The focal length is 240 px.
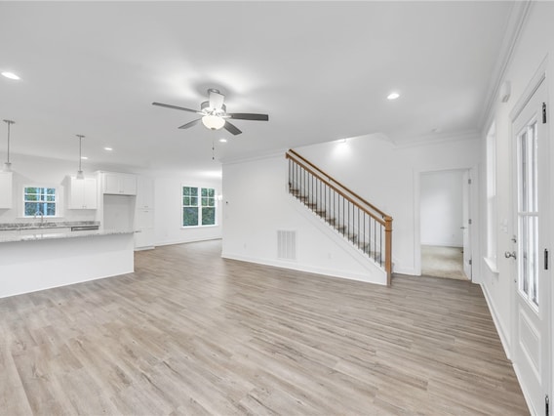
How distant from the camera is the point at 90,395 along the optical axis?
1.76m

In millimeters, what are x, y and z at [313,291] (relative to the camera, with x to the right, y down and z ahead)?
(614, 1412, 4085)

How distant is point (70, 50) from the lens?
213cm

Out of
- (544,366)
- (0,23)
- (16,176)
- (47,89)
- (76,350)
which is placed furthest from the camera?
(16,176)

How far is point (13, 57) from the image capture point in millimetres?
2208

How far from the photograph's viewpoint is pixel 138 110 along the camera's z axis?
347 centimetres

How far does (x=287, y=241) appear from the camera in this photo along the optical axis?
578 cm

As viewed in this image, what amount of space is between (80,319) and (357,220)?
17.4 ft

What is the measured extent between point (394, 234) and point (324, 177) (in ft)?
7.13

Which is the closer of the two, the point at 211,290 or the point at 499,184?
the point at 499,184

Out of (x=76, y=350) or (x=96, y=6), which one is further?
(x=76, y=350)

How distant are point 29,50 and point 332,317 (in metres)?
4.16

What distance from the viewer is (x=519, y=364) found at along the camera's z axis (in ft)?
6.47

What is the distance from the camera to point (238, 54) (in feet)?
7.28

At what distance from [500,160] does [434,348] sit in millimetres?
2064

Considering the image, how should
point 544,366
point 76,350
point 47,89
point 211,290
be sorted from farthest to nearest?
1. point 211,290
2. point 47,89
3. point 76,350
4. point 544,366

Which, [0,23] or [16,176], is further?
[16,176]

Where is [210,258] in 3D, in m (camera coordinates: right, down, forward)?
(-1.93, 1.44, 6.88)

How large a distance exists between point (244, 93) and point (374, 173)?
373cm

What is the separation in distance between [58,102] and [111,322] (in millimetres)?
2944

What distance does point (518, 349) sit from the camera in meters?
2.00

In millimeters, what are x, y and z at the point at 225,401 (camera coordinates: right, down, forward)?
(-371, 1396, 1729)

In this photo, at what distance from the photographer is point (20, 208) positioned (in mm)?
5985
